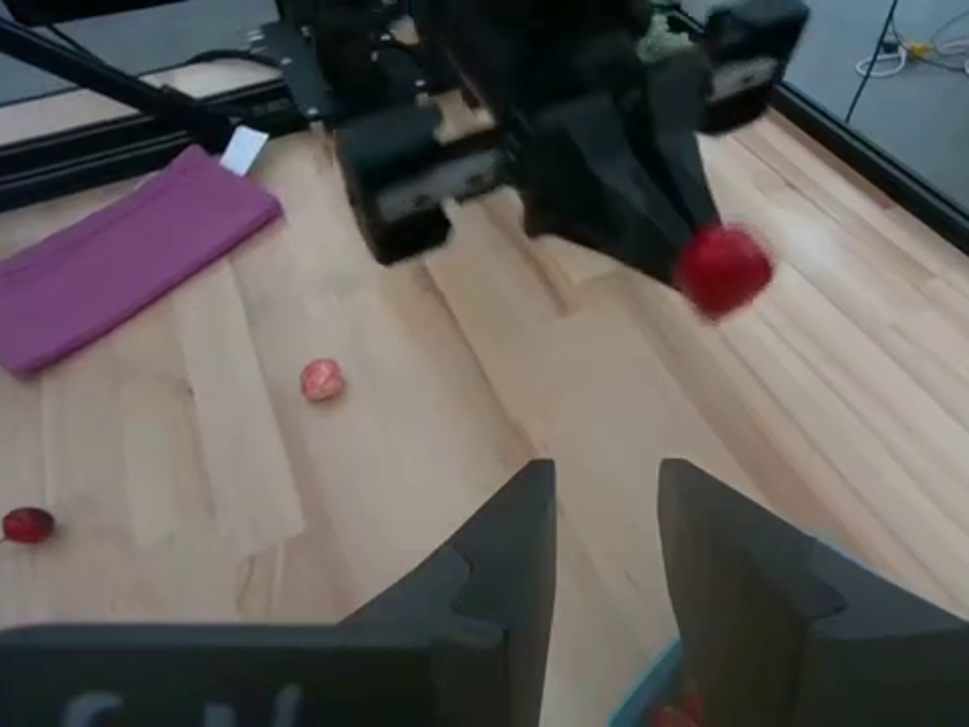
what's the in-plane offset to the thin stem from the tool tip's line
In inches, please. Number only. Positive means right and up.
[-13, -7]
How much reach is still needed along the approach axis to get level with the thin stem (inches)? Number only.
9
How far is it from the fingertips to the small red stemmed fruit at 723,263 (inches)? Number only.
5
